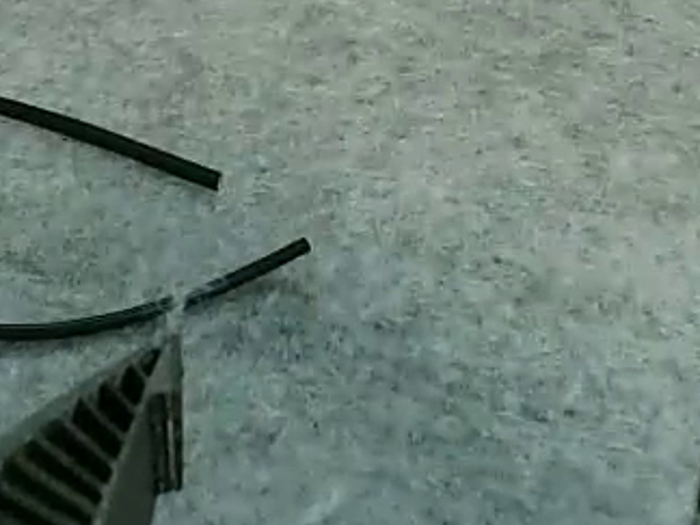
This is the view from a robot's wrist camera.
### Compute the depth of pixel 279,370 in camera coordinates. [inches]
8.5

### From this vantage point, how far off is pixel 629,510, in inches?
8.0

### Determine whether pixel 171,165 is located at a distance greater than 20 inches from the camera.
No.

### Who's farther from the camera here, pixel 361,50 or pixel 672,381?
pixel 361,50

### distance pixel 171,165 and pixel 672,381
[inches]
5.0

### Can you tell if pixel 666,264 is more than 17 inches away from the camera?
No.

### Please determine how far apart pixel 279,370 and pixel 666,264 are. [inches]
3.9

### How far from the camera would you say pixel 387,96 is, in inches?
10.7

